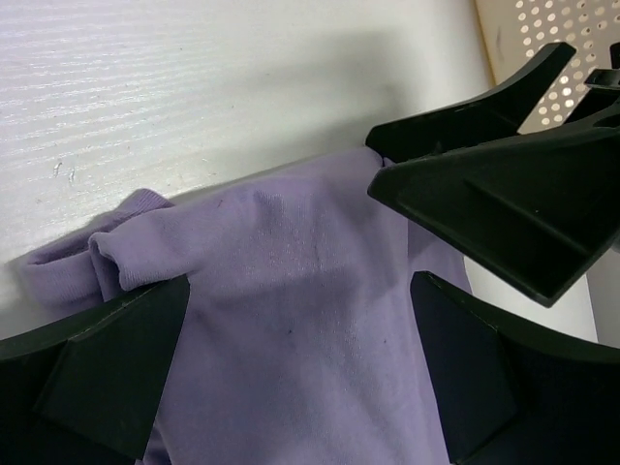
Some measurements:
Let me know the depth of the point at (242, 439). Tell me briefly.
From the viewpoint of this photo, the point at (242, 439) is 0.147 m away.
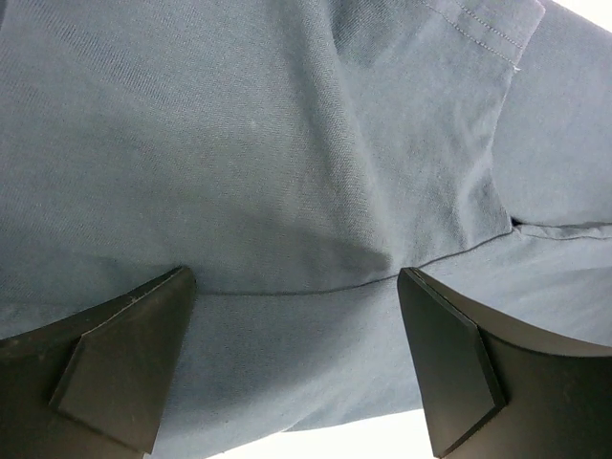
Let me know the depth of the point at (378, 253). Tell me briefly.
From the viewpoint of this photo, the point at (378, 253) is 0.167 m away.
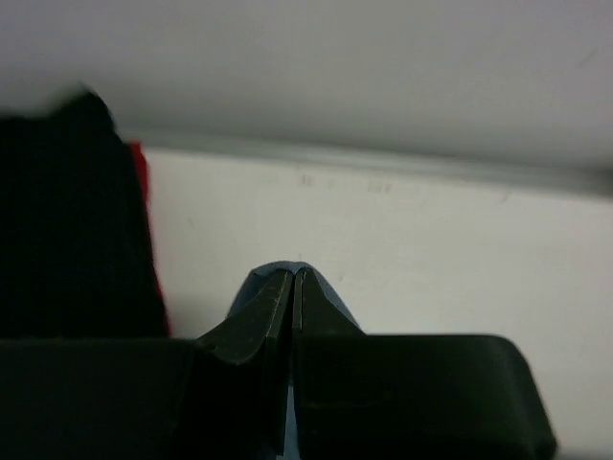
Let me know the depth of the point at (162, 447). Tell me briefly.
From the viewpoint of this photo, the point at (162, 447) is 0.029 m away.
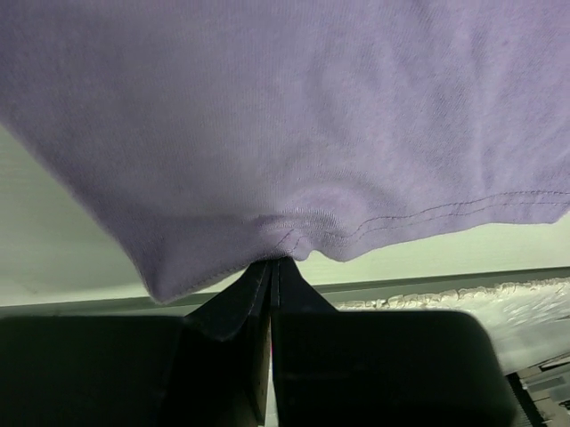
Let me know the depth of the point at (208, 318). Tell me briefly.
From the viewpoint of this photo, the point at (208, 318) is 0.076 m away.
